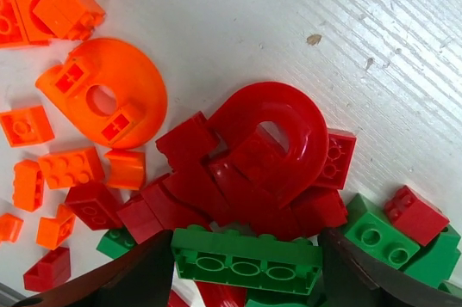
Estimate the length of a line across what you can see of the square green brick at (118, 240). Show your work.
Physical span: about 1.5 cm
Endpoints: (102, 252), (129, 233)
Span in the image = sqrt((129 - 102)^2 + (252 - 233)^2) = 33 px
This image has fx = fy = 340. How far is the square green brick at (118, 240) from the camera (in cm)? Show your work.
Depth = focal length * physical span / span in the image = 340 * 1.5 / 33 = 15.5 cm
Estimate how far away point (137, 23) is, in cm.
13.7
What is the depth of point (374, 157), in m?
0.154
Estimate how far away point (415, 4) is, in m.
0.129
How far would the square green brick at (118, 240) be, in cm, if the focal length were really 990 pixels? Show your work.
Depth = focal length * physical span / span in the image = 990 * 1.5 / 33 = 45.0 cm
